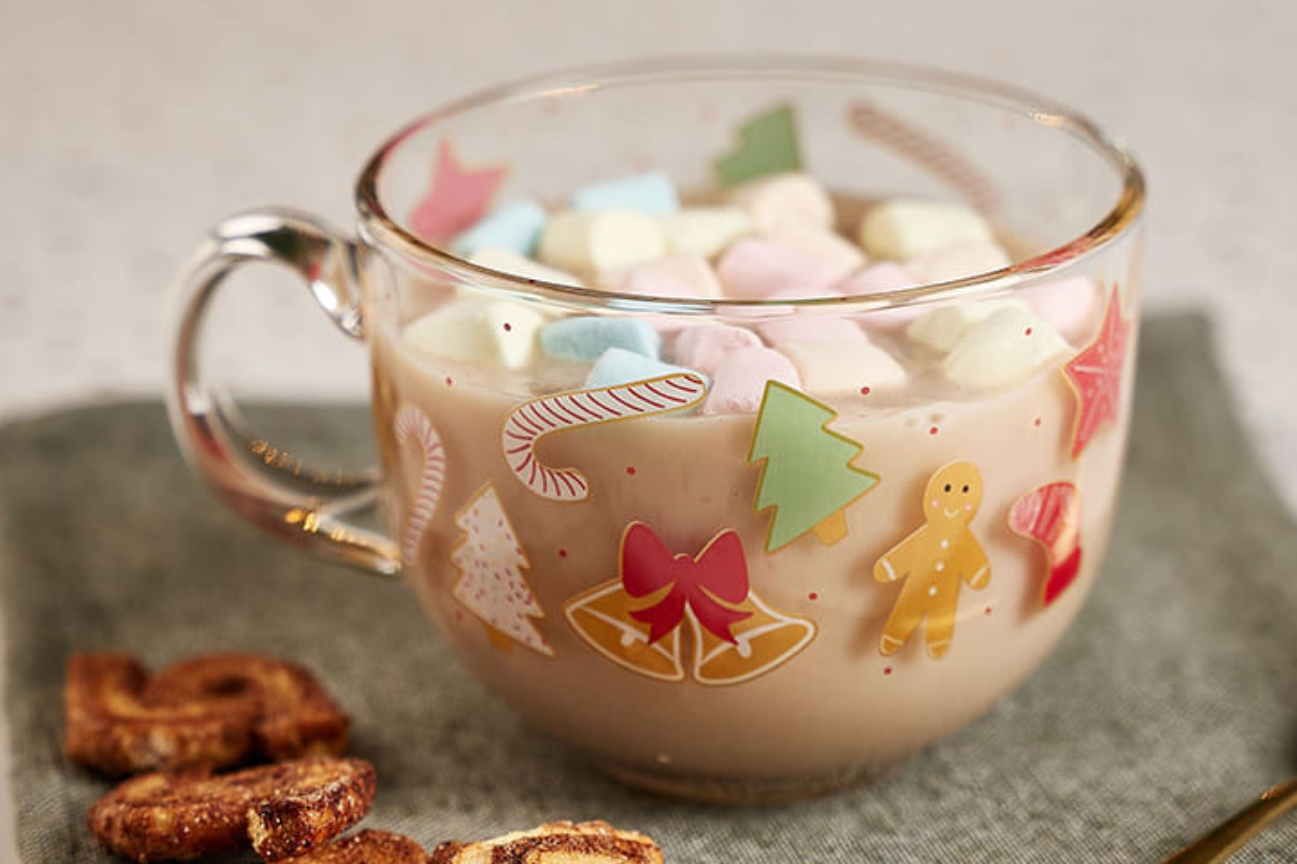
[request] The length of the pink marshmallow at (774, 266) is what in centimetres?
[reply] 2 cm
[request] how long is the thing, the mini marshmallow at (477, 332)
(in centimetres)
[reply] 2 cm
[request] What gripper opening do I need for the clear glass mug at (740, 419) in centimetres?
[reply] 10 cm
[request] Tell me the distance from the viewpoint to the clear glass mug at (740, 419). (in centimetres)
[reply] 39 cm
